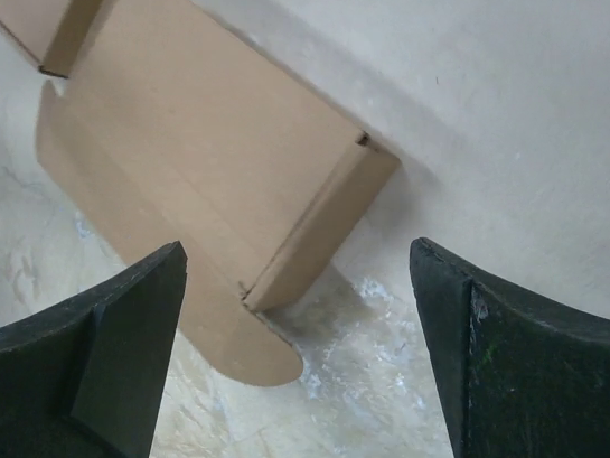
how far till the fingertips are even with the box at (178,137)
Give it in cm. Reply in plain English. About 8.0 centimetres.
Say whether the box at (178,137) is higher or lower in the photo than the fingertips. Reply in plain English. The box at (178,137) is higher in the photo.
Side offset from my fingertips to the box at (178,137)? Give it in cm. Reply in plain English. Around 5.9 centimetres left.
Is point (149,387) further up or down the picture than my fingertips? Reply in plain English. In the picture, point (149,387) appears further down.
